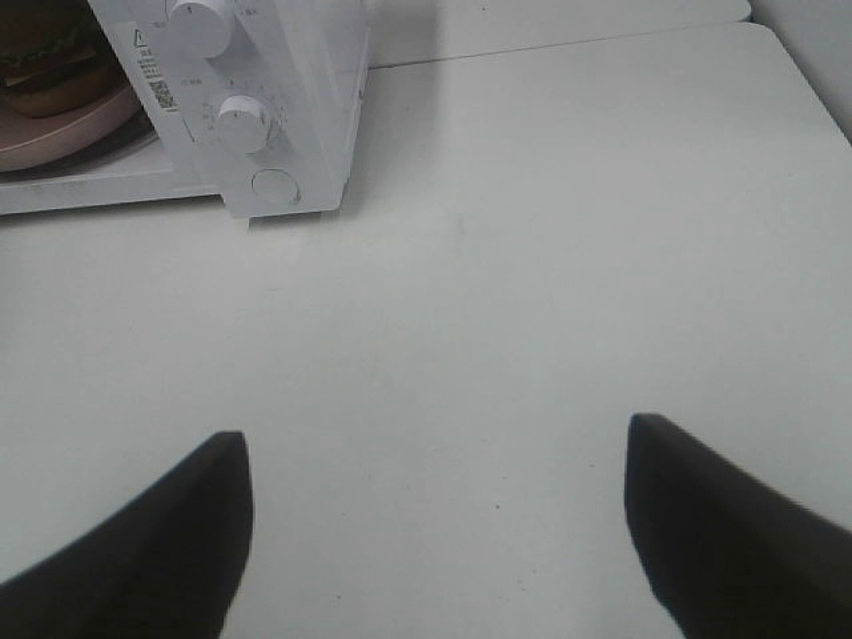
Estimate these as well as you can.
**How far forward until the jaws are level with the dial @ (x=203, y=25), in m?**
0.350 m

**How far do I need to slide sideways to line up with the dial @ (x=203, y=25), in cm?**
left: 13.4 cm

